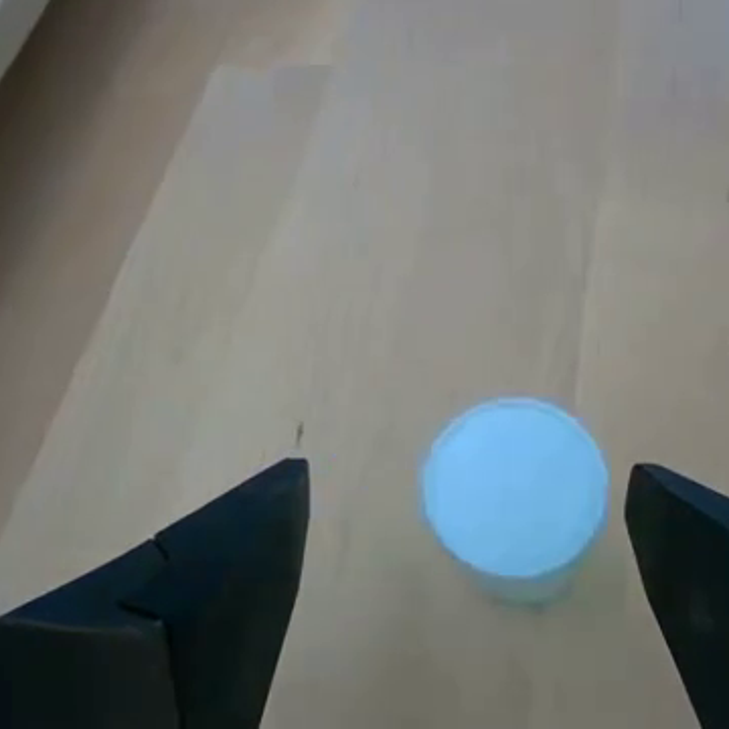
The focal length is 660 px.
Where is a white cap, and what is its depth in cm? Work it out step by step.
Pixel: (515, 472)
Edge pixels: (466, 565), (564, 411)
Span in the image = √((564 - 466)² + (565 - 411)²) = 183 px
True span ≈ 2.7 cm
Distance = focal length × true span / span in the image = 660 × 2.7 / 183 = 9.7 cm
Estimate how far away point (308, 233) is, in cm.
19.4
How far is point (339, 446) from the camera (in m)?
0.165
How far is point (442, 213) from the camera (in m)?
0.188
